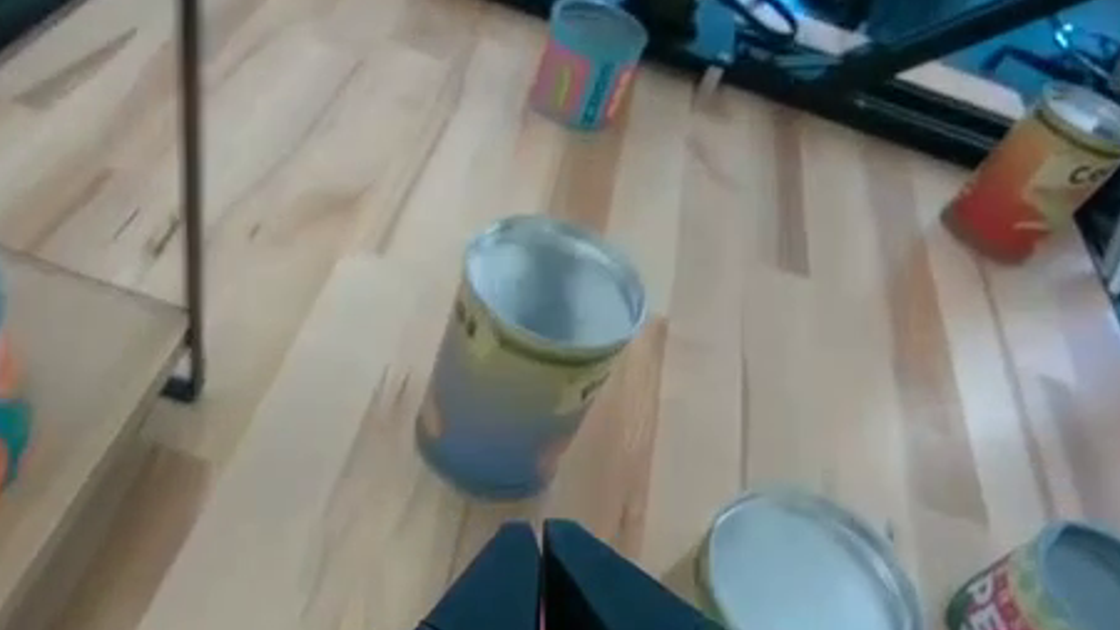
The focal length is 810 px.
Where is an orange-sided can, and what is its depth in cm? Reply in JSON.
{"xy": [1078, 135], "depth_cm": 49.3}
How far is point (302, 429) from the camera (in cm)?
34.2
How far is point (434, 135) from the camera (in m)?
0.498
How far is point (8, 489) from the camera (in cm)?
25.0
